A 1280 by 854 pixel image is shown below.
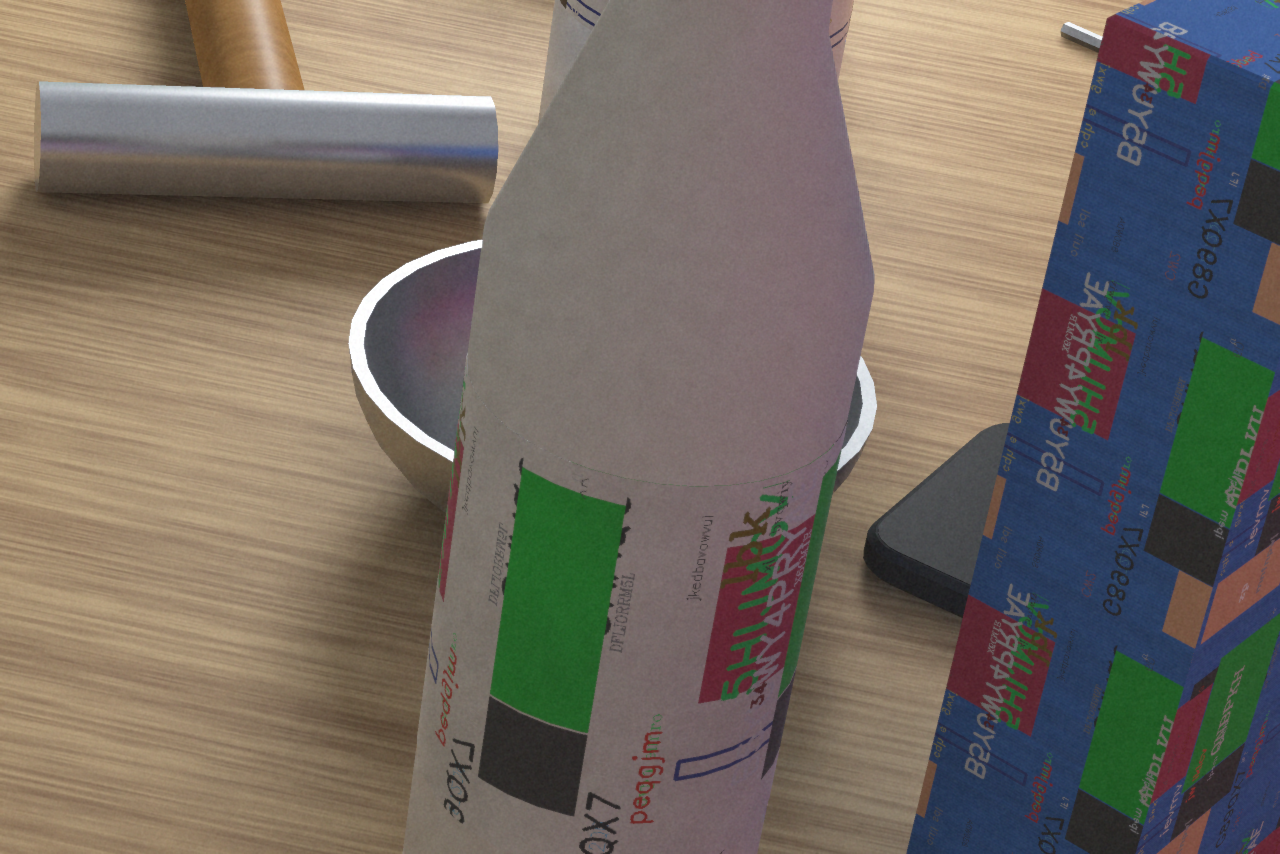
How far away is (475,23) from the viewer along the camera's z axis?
2.819 ft

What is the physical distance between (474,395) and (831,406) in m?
0.054

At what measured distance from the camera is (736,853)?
50.6 cm

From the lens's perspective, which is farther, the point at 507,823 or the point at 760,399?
the point at 507,823

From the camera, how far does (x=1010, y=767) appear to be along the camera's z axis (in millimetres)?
528

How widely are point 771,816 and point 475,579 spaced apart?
0.396ft

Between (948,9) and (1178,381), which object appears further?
(948,9)

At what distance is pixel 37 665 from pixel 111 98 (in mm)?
193

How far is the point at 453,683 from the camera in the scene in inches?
19.30

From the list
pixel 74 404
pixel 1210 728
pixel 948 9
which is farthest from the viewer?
pixel 948 9

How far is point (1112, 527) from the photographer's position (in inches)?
19.56

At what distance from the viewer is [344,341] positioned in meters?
0.702

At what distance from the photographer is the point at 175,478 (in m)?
0.644

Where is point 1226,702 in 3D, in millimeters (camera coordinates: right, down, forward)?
(99, 47, 520)

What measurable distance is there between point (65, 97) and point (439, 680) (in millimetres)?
281

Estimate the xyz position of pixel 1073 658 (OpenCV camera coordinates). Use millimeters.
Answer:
(72, 38, 511)

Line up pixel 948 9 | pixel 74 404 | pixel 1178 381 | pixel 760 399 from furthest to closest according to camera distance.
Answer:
pixel 948 9
pixel 74 404
pixel 1178 381
pixel 760 399

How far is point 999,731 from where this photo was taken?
1.728 ft

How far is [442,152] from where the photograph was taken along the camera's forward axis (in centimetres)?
74.8

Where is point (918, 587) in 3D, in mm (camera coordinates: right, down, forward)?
(58, 34, 642)

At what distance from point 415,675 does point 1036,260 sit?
0.253 meters
